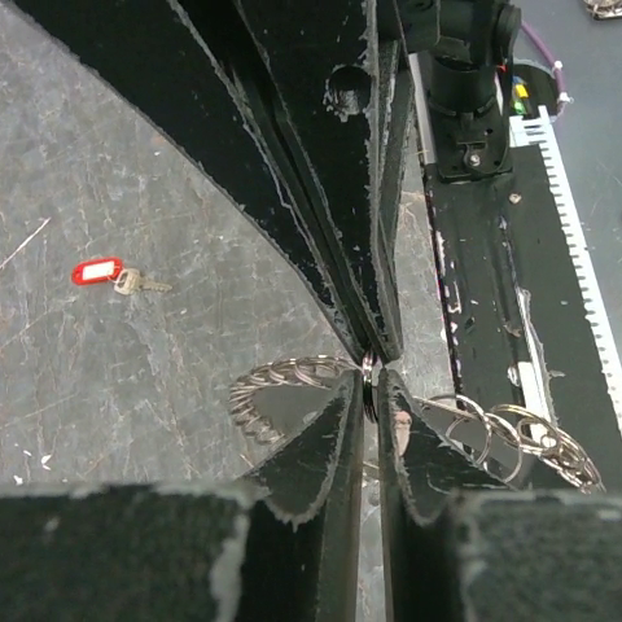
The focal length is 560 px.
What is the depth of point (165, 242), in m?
0.523
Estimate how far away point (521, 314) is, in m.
0.462
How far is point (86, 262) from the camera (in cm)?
51.9
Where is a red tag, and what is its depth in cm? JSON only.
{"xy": [99, 271], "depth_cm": 51.2}
